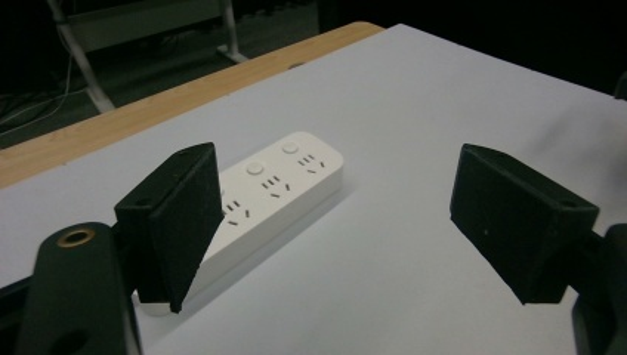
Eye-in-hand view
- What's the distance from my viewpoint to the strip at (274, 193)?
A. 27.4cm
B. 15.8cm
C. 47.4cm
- A
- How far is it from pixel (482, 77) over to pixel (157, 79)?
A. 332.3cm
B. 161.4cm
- B
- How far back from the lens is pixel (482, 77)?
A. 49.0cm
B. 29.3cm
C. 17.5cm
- A
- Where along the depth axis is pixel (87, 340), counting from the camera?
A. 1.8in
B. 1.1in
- A
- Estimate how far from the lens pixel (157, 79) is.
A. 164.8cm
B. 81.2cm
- A
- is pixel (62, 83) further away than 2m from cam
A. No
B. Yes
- A
